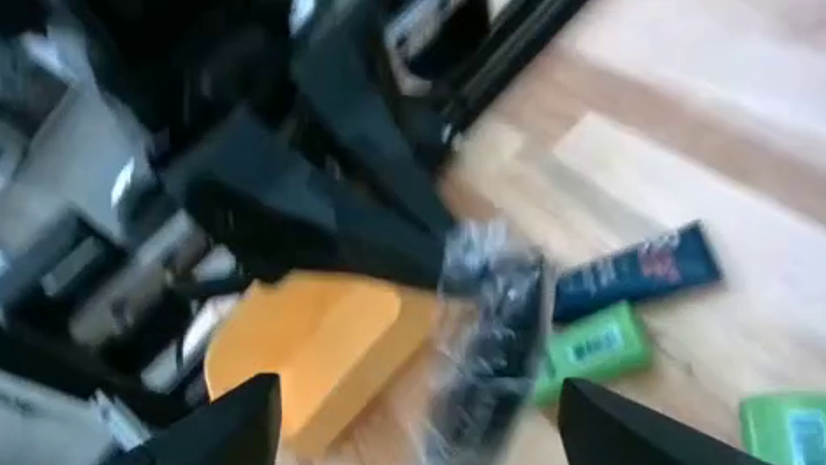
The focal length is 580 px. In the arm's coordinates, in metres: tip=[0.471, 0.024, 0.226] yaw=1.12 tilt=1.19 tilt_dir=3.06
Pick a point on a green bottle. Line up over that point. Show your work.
Green bottle: at (795, 437)
Spot straight below the gripper: (485, 440)
Error right in the picture: about 0.040 m
Error up in the picture: about 0.055 m
Picture right, in the arm's axes = (cos(yaw), sin(yaw)) = (cos(1.12), sin(1.12)) = (0.436, 0.900)
Picture up, in the arm's axes = (-sin(yaw), cos(yaw)) = (-0.900, 0.436)
Move = error right * picture right + error up * picture up = 0.040 * (0.436, 0.900) + 0.055 * (-0.900, 0.436) = (-0.032, 0.060) m
New position = tip + move = (0.471, 0.024) + (-0.032, 0.060) = (0.439, 0.084) m
Length of the move = sqrt((-0.032)^2 + 0.060^2) = 0.068 m
Lined up to begin with (within 0.02 m)? 0.068 >= 0.02, so no
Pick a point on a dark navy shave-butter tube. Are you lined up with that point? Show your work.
Dark navy shave-butter tube: at (670, 265)
Spot straight below the gripper: (485, 440)
Error right in the picture: about 0.022 m
Error up in the picture: about 0.174 m
Picture right, in the arm's axes = (cos(yaw), sin(yaw)) = (cos(1.12), sin(1.12)) = (0.436, 0.900)
Picture up, in the arm's axes = (-sin(yaw), cos(yaw)) = (-0.900, 0.436)
Move = error right * picture right + error up * picture up = 0.022 * (0.436, 0.900) + 0.174 * (-0.900, 0.436) = (-0.147, 0.096) m
New position = tip + move = (0.471, 0.024) + (-0.147, 0.096) = (0.324, 0.120) m
Length of the move = sqrt((-0.147)^2 + 0.096^2) = 0.176 m
Lined up (within 0.02 m)? 0.176 >= 0.02, so no
